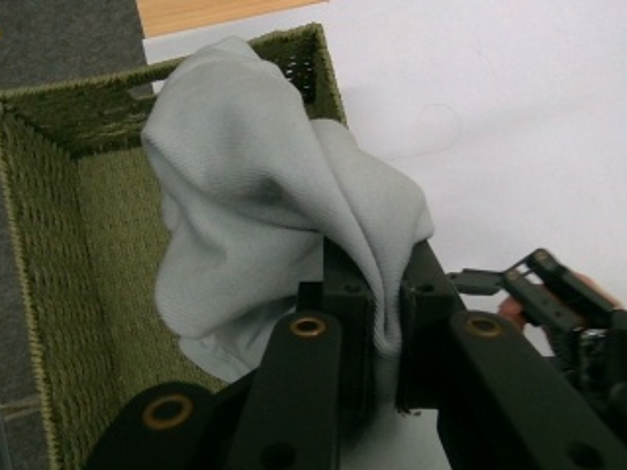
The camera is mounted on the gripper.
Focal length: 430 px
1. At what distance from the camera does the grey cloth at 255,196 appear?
~0.100 metres
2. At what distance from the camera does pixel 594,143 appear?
~0.459 metres
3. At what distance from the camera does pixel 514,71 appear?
~0.464 metres
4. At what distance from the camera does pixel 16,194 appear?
~0.320 metres
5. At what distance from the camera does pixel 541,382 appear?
~0.057 metres
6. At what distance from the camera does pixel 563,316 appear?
~0.248 metres
